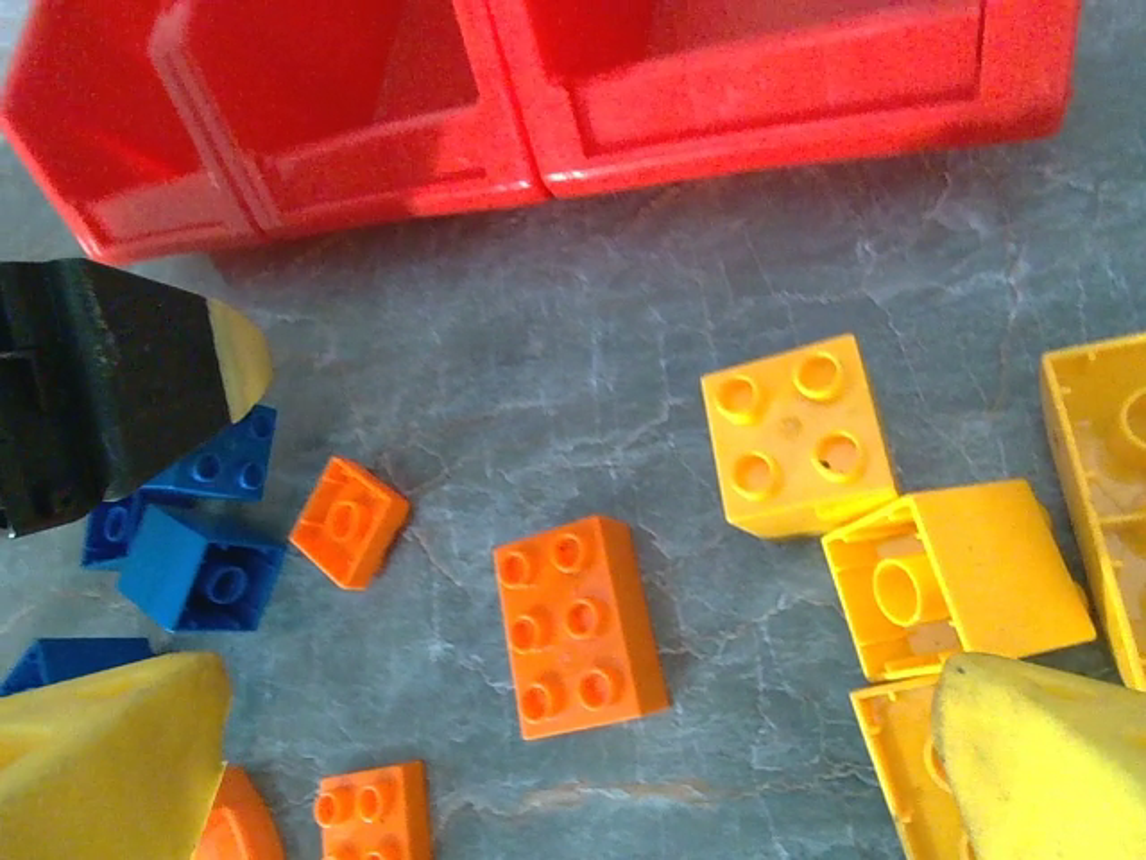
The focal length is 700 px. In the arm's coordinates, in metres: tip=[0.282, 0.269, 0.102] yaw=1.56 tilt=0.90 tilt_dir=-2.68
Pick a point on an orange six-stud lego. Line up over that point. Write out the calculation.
Orange six-stud lego: at (577, 627)
Where the gripper would land: (763, 672)
Gap right in the image ≈ -0.037 m
Gap up in the image ≈ 0.010 m
Image right, in the arm's axes = (cos(yaw), sin(yaw)) = (cos(1.56), sin(1.56)) = (0.011, 1.000)
Image up, in the arm's axes = (-sin(yaw), cos(yaw)) = (-1.000, 0.011)
Move = gap right × image right + gap up × image up = -0.037 × (0.011, 1.000) + 0.010 × (-1.000, 0.011) = (-0.010, -0.037) m
Goal = tip + move = (0.282, 0.269) + (-0.010, -0.037) = (0.272, 0.232) m
Distance to move = √((-0.010)² + (-0.037)²) = 0.038 m
Lined up before the move (within 0.02 m)? 0.038 ≥ 0.02, so no
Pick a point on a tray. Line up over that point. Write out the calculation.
Tray: at (359, 162)
Where the gripper would land: (763, 672)
Gap right in the image ≈ -0.102 m
Gap up in the image ≈ 0.150 m
Image right, in the arm's axes = (cos(yaw), sin(yaw)) = (cos(1.56), sin(1.56)) = (0.011, 1.000)
Image up, in the arm's axes = (-sin(yaw), cos(yaw)) = (-1.000, 0.011)
Move = gap right × image right + gap up × image up = -0.102 × (0.011, 1.000) + 0.150 × (-1.000, 0.011) = (-0.151, -0.100) m
Goal = tip + move = (0.282, 0.269) + (-0.151, -0.100) = (0.131, 0.169) m
Distance to move = √((-0.151)² + (-0.100)²) = 0.181 m
Lined up before the move (within 0.02 m)? 0.181 ≥ 0.02, so no
